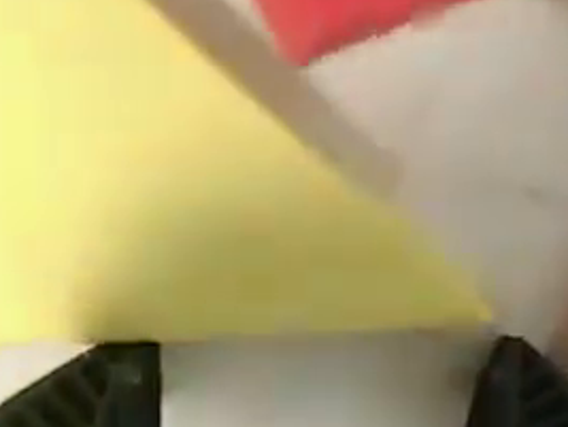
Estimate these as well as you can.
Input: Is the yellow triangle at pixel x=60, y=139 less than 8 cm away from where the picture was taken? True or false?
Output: false
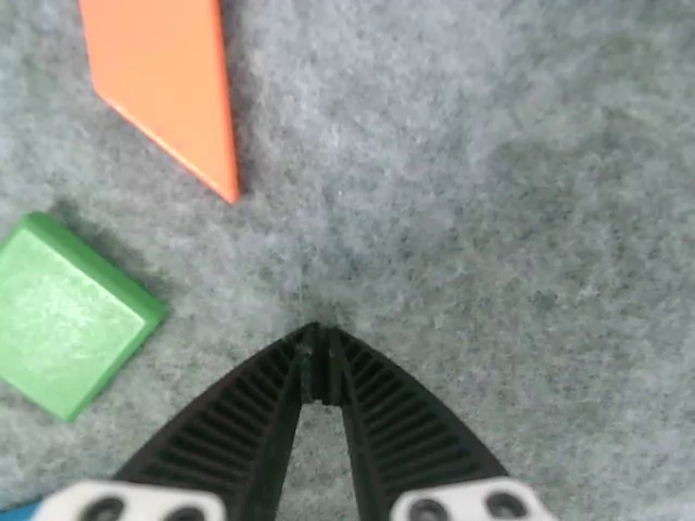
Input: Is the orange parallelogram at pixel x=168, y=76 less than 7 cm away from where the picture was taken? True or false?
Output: false
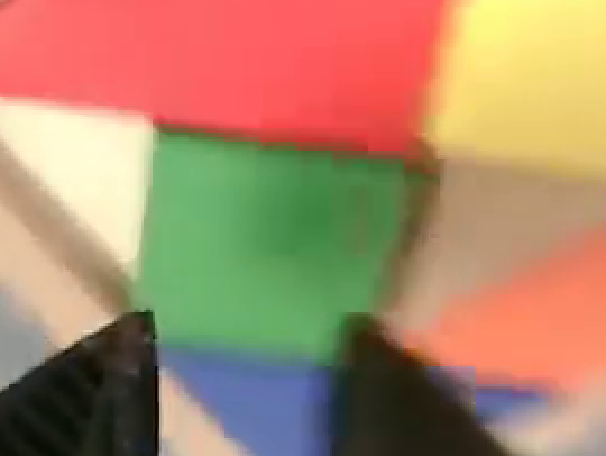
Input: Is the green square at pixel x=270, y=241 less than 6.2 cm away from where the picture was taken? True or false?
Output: false
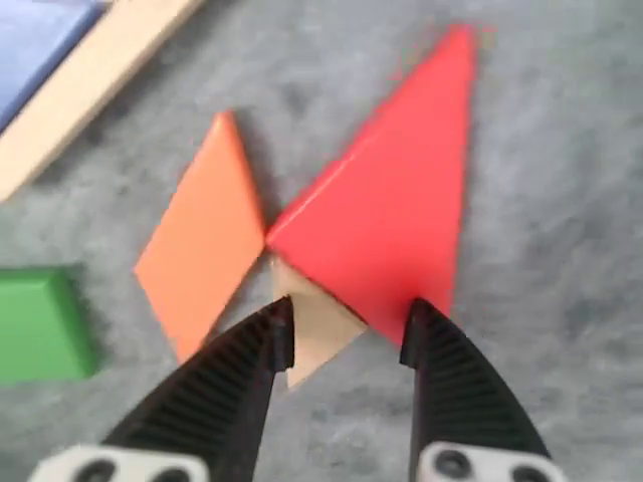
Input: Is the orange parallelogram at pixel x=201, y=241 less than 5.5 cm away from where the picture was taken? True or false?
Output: false
